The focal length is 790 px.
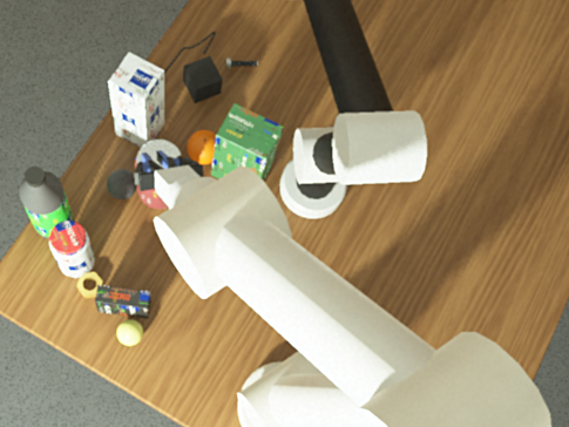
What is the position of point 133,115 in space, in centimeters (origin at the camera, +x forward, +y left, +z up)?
(134.2, 25.8, 16.8)

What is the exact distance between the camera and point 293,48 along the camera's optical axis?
1.57 m

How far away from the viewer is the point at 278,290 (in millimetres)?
788

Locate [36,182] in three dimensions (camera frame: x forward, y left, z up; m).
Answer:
(1.180, 0.375, 0.047)

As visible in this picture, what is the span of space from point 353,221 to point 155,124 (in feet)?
1.31

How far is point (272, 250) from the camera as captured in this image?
0.82m

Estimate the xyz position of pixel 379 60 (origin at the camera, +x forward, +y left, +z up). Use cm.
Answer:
(158.6, -18.7, 30.3)

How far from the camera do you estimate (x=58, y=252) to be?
1.23 metres

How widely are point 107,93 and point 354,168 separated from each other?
5.454ft

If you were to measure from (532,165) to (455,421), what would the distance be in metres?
1.01

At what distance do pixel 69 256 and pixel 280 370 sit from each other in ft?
1.24

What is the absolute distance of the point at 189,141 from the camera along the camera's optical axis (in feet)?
4.68

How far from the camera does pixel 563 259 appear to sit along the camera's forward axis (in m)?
1.50

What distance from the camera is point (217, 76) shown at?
4.803 feet

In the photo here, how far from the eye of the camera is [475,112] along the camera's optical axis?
5.169 feet

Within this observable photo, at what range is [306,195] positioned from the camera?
1423 millimetres
